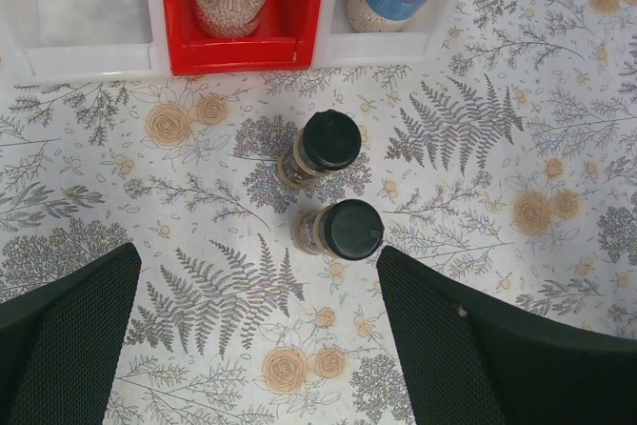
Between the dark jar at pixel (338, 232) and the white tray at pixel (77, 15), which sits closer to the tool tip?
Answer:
The dark jar
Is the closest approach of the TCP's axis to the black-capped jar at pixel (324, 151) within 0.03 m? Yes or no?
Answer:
No
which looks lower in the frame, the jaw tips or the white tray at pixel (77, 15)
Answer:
The jaw tips
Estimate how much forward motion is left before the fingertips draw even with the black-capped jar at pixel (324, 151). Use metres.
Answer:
0.118 m
